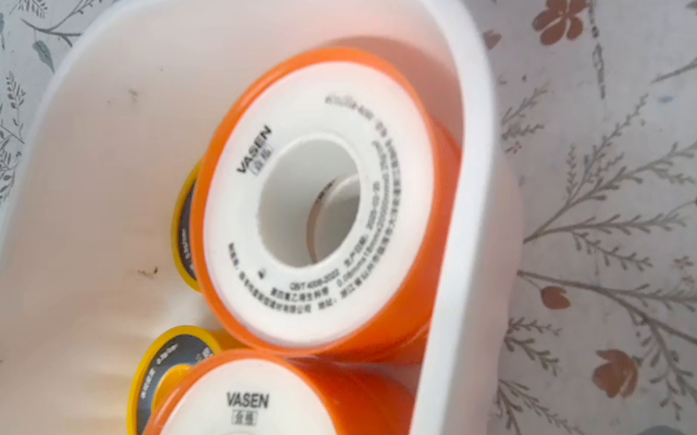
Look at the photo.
Prompt: From the camera's viewpoint, is the surface at [442, 407] closer in than the surface at [299, 114]? Answer yes or no.
Response: yes

Prompt: Is the surface at [216, 158] more in the foreground than the surface at [666, 287]? Answer yes or no.
Response: no

Prompt: what is distance between the surface at [442, 407] and the surface at [299, 114]
Report lengths in centimeters.
Response: 8.1

